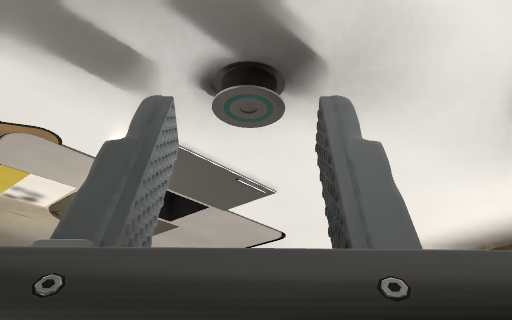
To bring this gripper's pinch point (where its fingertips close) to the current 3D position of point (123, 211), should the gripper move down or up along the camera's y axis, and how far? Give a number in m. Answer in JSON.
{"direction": "down", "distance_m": 0.024}

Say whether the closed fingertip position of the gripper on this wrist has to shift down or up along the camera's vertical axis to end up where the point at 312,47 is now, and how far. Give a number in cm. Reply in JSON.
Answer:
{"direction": "up", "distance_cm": 2.3}

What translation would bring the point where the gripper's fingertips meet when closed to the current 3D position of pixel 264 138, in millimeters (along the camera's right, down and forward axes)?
(7, 4, 43)

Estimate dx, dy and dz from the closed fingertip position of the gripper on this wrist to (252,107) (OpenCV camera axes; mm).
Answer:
(2, -5, 4)

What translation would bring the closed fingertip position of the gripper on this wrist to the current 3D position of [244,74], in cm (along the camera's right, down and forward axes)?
(-0.1, -1.6, -0.2)

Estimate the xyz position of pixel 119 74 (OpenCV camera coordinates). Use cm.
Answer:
(-4.7, -3.0, 16.9)

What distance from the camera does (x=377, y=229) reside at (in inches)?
3.94

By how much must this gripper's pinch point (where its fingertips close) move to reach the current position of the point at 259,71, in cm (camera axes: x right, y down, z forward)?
(0.4, -1.7, -0.1)

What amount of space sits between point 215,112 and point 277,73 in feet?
0.08

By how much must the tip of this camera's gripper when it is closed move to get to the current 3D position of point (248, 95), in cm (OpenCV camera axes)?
(0.1, -0.8, -0.4)

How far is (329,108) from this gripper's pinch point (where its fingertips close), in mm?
29

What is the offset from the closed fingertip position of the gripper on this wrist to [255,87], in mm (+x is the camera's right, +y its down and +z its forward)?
(3, -11, -8)

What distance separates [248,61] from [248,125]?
25 millimetres

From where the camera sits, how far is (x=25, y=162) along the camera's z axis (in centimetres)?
23.1

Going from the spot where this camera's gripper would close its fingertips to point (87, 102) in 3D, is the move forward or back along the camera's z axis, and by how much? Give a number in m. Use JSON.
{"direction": "forward", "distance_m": 0.022}

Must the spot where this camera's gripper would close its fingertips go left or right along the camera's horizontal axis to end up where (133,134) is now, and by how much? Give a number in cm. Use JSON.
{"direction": "left", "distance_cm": 3.1}

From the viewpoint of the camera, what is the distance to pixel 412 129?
0.646ft

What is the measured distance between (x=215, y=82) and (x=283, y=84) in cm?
2.4

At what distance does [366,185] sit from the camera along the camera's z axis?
11.4 cm

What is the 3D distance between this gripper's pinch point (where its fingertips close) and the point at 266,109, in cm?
0.9
